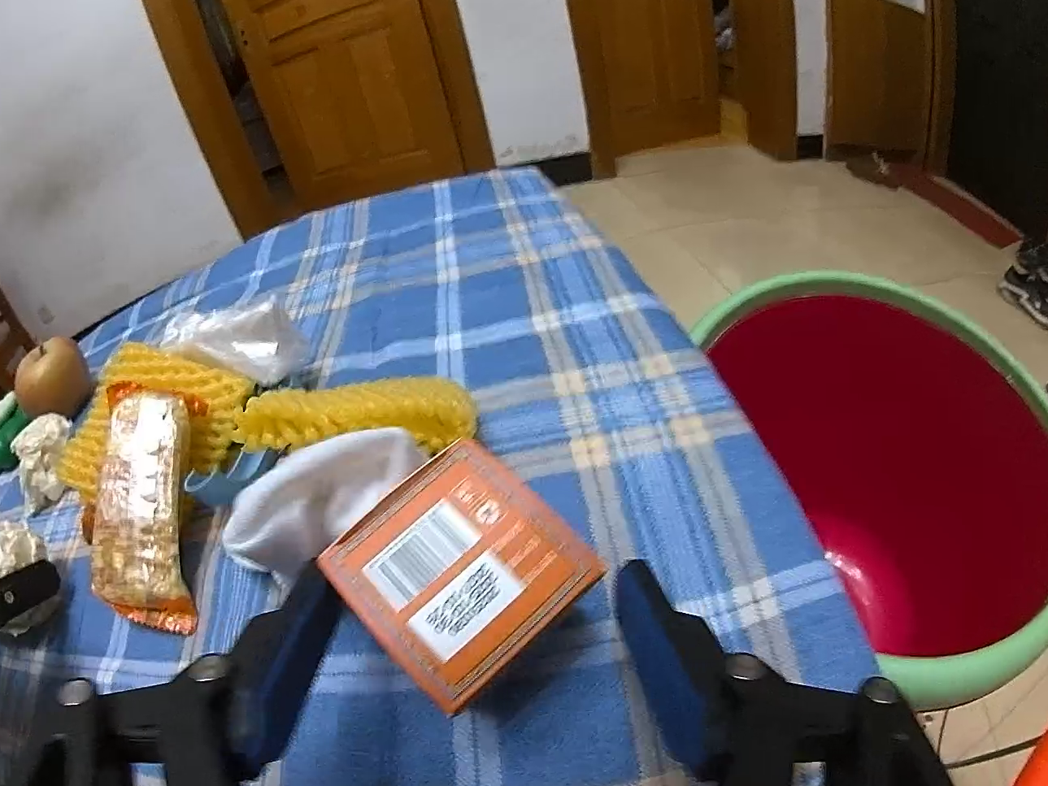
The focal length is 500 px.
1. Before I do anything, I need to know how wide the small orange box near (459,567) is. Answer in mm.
44 mm.
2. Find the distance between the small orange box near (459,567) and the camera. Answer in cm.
9.8 cm.
